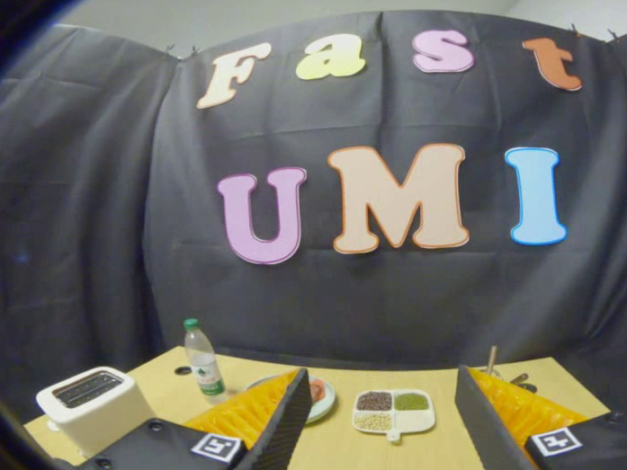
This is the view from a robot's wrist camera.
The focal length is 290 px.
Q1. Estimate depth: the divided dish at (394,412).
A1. It's 449 millimeters away.

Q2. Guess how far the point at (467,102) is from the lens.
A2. I'd say 618 millimeters.

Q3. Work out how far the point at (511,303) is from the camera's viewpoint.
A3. 586 millimeters or so.

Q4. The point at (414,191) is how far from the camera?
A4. Around 668 millimeters.

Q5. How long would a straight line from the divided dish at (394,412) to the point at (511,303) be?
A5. Approximately 419 millimeters.

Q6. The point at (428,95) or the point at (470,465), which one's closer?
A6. The nearer one is the point at (470,465).

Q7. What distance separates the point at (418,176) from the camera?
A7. That's 664 millimeters.

